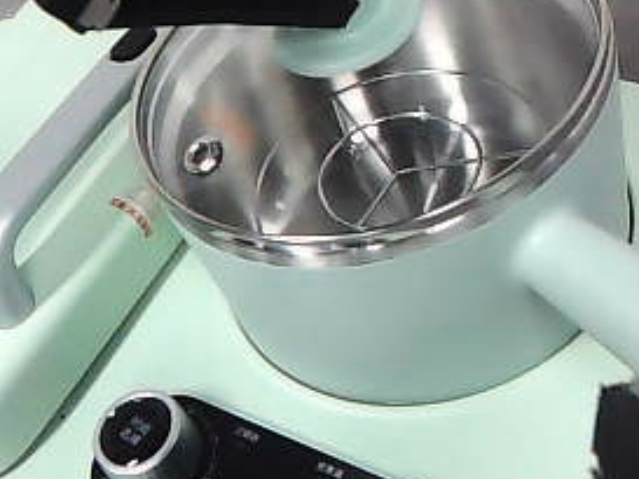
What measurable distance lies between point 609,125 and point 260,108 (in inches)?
4.36

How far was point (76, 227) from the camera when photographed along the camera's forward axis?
398mm

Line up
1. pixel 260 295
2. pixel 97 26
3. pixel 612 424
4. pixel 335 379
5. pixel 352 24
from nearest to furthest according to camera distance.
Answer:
pixel 612 424 → pixel 97 26 → pixel 352 24 → pixel 260 295 → pixel 335 379

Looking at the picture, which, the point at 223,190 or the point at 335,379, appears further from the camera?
the point at 335,379

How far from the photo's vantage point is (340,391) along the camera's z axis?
36.3 cm

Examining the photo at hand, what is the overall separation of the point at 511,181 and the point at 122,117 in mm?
180

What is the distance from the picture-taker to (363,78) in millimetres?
337

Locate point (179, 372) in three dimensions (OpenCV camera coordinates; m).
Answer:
(-0.053, 0.050, 0.395)

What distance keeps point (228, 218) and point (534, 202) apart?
3.61 inches

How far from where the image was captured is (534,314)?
0.333m

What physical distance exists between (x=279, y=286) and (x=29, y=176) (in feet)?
0.395

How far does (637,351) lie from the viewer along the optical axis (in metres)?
0.286

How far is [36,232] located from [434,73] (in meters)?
0.158

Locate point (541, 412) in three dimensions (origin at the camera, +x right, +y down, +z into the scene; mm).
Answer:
(70, 54, 345)

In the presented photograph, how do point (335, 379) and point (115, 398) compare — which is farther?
point (115, 398)

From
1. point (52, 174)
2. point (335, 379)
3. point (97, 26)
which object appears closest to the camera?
point (97, 26)

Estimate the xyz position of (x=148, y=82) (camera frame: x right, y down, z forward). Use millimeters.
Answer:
(-58, -53, 353)

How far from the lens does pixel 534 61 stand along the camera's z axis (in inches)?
12.68

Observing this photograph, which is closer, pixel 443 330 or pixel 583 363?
pixel 443 330

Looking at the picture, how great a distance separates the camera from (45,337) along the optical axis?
385mm

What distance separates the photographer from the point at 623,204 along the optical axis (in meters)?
0.341

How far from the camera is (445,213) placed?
11.53 inches

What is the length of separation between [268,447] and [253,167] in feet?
0.313
